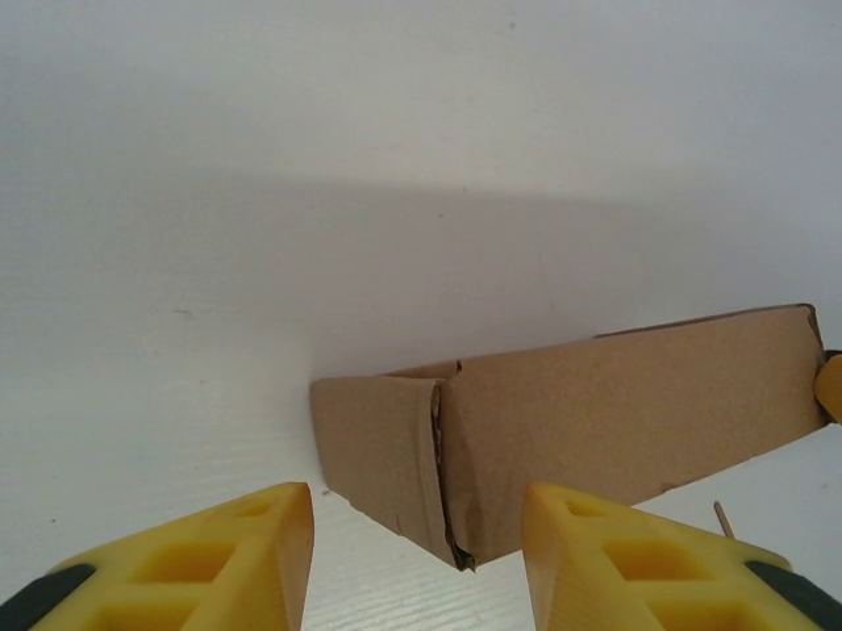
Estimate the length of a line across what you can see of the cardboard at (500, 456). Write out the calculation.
Real size ≈ 17.4 cm
Edge pixels: (328, 484), (817, 405)
Apparent size = √((817 - 328)² + (484 - 405)²) = 495 px
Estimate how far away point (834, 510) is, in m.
0.33
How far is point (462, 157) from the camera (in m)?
0.24
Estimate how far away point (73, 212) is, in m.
0.17
